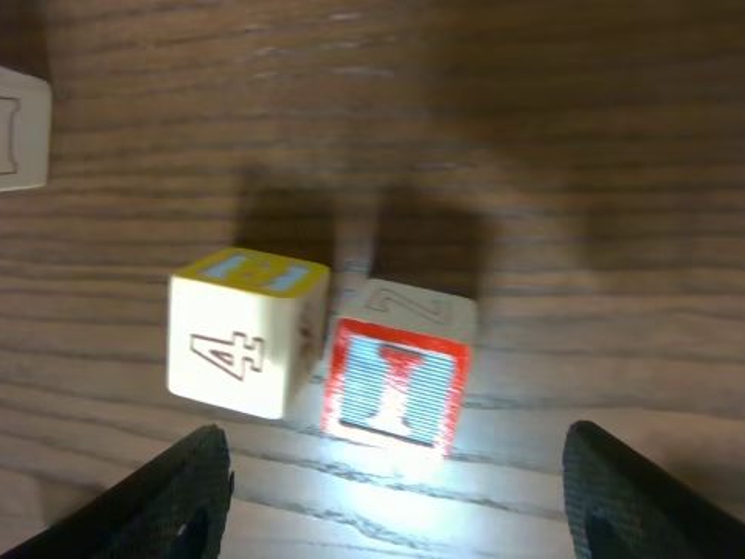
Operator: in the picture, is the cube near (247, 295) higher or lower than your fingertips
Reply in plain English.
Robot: In the picture, the cube near (247, 295) appears higher than the fingertips.
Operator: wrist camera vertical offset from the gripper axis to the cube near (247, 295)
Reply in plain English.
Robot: Viewed through the wrist-mounted camera, the cube near (247, 295) is displaced vertically from the gripper's boresight by 2.2 centimeters up.
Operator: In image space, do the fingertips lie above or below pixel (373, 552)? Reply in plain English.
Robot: In the image, the fingertips are above pixel (373, 552).
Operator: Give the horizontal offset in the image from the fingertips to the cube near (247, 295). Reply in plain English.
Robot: The left/right displacement of the cube near (247, 295) relative to the tool tip is 3.1 centimeters left.
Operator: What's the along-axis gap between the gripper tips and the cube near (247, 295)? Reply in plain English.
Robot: To be level with the cube near (247, 295), the gripper must still advance 2.7 centimeters.
